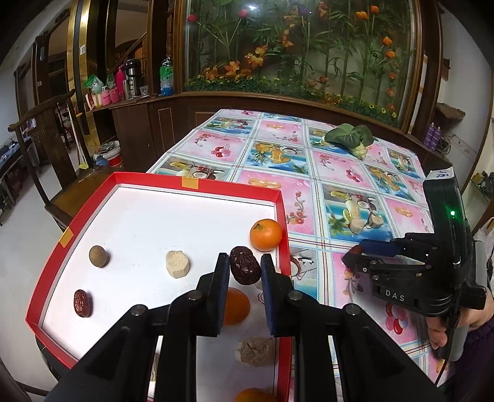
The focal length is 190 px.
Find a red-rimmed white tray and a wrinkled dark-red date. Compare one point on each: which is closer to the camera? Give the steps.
Red-rimmed white tray: at (198, 184), depth ≈ 25.4 cm
Wrinkled dark-red date: at (245, 270), depth ≈ 11.5 cm
Comparison: 11.5 < 25.4
Closer: wrinkled dark-red date
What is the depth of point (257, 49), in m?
0.943
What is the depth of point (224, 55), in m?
1.014
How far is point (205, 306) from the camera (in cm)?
7.6
